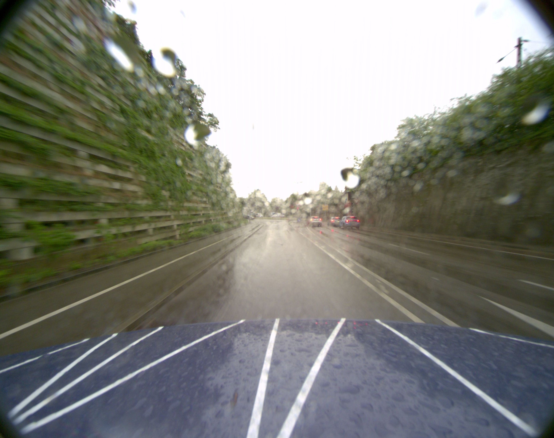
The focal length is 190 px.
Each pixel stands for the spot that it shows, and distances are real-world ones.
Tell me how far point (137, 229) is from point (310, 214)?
56632mm

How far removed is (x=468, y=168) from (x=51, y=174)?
1891 cm

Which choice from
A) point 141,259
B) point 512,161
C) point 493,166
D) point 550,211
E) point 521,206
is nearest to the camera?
point 141,259

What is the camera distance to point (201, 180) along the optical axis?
61.5ft

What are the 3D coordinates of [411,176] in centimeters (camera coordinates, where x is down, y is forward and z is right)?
(-399, 1729, 1184)

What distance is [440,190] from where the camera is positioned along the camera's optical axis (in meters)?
13.5

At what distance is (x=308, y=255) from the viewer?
844cm

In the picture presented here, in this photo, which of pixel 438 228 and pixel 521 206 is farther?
pixel 438 228

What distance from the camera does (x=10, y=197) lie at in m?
4.64

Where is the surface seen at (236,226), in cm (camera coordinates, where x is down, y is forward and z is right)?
(65, 2392, -506)

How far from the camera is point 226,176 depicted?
33.2 metres

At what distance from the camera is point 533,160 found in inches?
328

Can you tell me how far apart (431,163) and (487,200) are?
6.54m

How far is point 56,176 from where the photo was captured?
5696 mm

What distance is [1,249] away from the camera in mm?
4272

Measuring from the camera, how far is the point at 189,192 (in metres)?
14.4

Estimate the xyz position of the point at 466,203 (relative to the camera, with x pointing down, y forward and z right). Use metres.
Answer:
(-1.00, 11.21, 10.84)

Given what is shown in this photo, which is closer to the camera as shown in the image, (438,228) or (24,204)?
(24,204)

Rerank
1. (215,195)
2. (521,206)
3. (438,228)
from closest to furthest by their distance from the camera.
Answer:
1. (521,206)
2. (438,228)
3. (215,195)

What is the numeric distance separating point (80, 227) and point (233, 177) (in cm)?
3109

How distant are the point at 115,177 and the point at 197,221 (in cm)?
717

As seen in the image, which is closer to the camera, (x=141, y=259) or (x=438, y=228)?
(x=141, y=259)

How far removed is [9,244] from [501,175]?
18.1 m
